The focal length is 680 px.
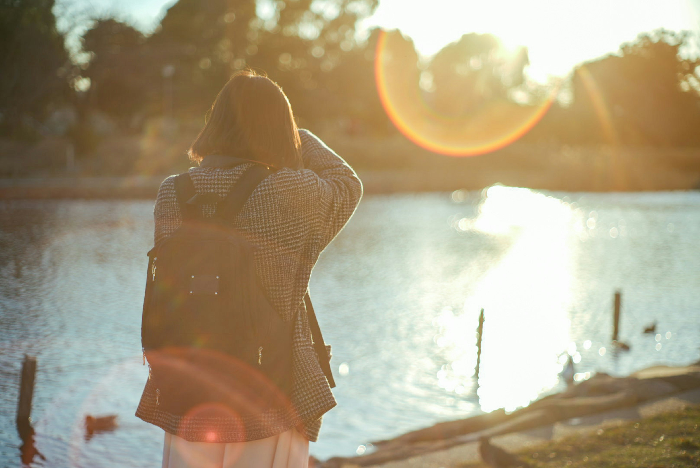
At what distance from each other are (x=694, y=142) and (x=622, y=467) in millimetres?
82104

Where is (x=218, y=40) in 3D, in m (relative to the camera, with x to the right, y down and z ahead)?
(-9.59, -14.08, 49.56)

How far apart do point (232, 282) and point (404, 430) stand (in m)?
7.35

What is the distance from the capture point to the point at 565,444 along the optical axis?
549 cm

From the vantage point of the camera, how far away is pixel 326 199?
2.12 meters

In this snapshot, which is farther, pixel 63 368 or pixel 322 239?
pixel 63 368

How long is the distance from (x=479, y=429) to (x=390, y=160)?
50469mm

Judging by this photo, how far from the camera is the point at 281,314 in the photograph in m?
2.02

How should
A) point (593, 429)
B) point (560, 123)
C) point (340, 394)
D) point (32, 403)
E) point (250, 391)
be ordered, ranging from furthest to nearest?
point (560, 123), point (340, 394), point (32, 403), point (593, 429), point (250, 391)

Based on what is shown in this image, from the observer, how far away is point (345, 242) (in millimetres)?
28188

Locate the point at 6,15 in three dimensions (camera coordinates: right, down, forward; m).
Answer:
(-17.61, -11.22, 34.88)

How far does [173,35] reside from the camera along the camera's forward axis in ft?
159

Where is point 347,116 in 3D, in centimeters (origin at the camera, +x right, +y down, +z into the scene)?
(-20, -1092, 6328)

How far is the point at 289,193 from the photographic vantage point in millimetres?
2000

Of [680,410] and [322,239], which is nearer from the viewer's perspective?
[322,239]

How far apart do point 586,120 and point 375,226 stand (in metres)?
52.9

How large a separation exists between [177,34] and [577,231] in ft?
101

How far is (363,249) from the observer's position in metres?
26.1

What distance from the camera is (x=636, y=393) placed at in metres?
6.96

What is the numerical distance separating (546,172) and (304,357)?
67.6 meters

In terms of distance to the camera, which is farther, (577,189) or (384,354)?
(577,189)

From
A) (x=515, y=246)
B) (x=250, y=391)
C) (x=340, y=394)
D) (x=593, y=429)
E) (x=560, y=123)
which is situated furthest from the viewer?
(x=560, y=123)

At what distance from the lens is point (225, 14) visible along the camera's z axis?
49188mm
